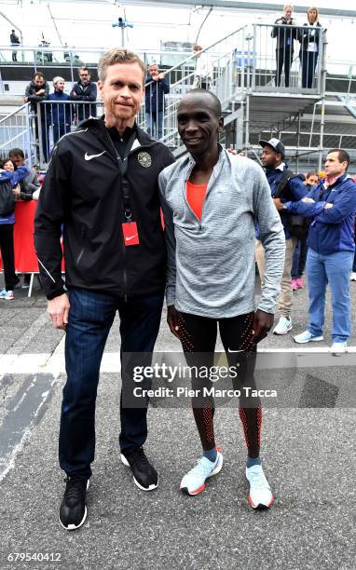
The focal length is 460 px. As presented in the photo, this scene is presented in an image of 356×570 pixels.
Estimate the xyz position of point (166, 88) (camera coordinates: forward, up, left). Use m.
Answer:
(9.25, 3.97, 0.23)

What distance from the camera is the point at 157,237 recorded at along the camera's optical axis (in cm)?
230

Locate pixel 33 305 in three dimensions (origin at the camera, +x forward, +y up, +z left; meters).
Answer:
(6.26, -0.29, 1.98)

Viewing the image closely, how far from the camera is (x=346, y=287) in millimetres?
4434

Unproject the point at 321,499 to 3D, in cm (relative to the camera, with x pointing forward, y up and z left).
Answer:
(236, -110, -74)

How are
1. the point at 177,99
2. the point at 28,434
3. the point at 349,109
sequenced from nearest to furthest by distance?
the point at 28,434 < the point at 177,99 < the point at 349,109

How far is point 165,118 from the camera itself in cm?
975

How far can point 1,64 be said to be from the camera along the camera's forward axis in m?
14.7

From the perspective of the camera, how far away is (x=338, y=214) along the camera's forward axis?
4.29 metres

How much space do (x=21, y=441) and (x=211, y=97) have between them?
7.63ft

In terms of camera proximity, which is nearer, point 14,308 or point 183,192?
point 183,192

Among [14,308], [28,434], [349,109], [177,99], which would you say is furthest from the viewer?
[349,109]

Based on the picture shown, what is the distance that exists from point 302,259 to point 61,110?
5.74m

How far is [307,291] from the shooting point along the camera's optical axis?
7.11m

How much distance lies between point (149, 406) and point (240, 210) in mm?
1843

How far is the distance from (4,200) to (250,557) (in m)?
5.68

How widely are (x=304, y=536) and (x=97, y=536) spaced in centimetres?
95

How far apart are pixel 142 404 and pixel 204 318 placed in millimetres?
685

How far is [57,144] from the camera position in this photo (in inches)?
83.0

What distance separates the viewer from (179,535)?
2121mm

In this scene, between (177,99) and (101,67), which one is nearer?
(101,67)

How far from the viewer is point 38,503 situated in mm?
2338

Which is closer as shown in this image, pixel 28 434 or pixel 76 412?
pixel 76 412
